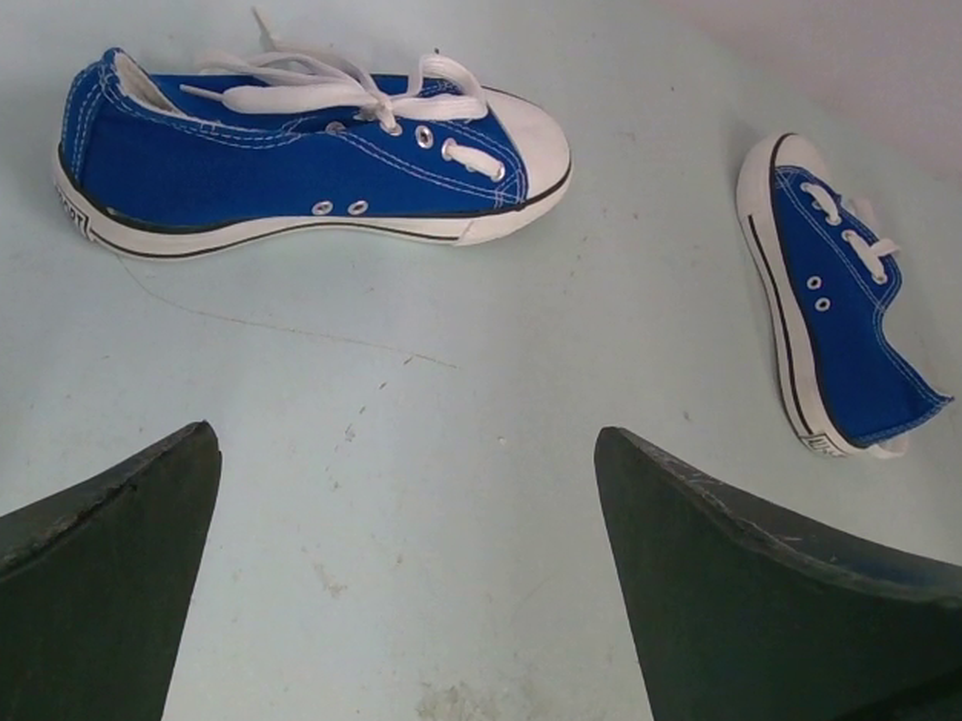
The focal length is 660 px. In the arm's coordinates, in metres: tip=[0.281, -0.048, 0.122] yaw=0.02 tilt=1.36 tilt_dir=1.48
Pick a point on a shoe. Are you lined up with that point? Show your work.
Shoe: at (859, 398)
Spot straight below the gripper: (263, 535)
Error right in the picture ≈ 0.341 m
Error up in the picture ≈ 0.101 m
Picture right, in the arm's axes = (cos(yaw), sin(yaw)) = (cos(0.02), sin(0.02)) = (1.000, 0.020)
Picture up, in the arm's axes = (-sin(yaw), cos(yaw)) = (-0.020, 1.000)
Move = error right × picture right + error up × picture up = 0.341 × (1.000, 0.020) + 0.101 × (-0.020, 1.000) = (0.339, 0.108) m
Target = tip + move = (0.281, -0.048) + (0.339, 0.108) = (0.620, 0.060) m
Distance to move = √(0.339² + 0.108²) = 0.356 m
Lined up (within 0.02 m)? 0.356 ≥ 0.02, so no
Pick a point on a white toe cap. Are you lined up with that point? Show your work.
White toe cap: at (530, 126)
Spot straight below the gripper: (263, 535)
Error right in the picture ≈ 0.107 m
Error up in the picture ≈ 0.207 m
Picture right, in the arm's axes = (cos(yaw), sin(yaw)) = (cos(0.02), sin(0.02)) = (1.000, 0.020)
Picture up, in the arm's axes = (-sin(yaw), cos(yaw)) = (-0.020, 1.000)
Move = error right × picture right + error up × picture up = 0.107 × (1.000, 0.020) + 0.207 × (-0.020, 1.000) = (0.103, 0.209) m
Target = tip + move = (0.281, -0.048) + (0.103, 0.209) = (0.384, 0.161) m
Distance to move = √(0.103² + 0.209²) = 0.233 m
Lined up (within 0.02 m)? 0.233 ≥ 0.02, so no
